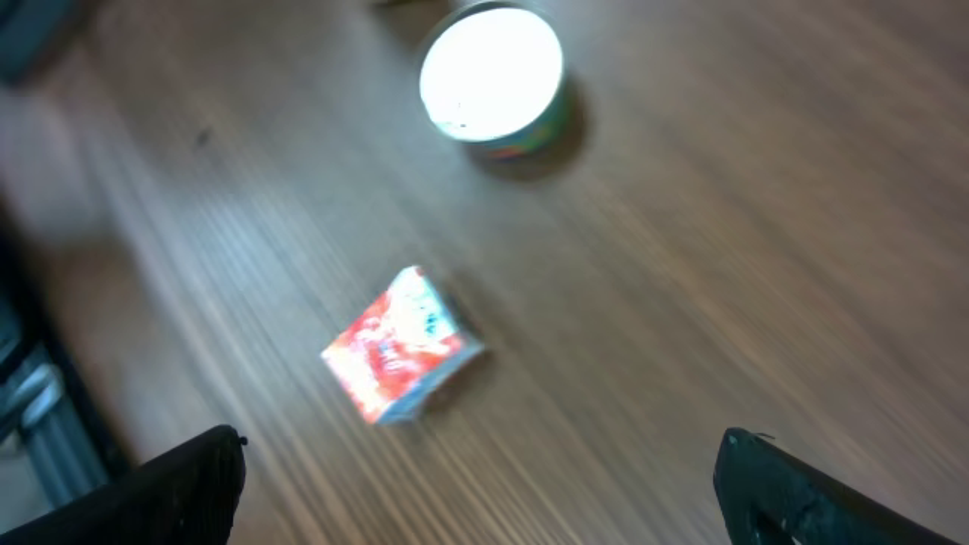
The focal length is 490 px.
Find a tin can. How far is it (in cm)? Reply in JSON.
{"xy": [492, 68], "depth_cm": 25.1}
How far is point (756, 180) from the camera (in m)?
0.238
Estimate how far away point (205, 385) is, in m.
0.330
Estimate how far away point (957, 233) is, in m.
0.212
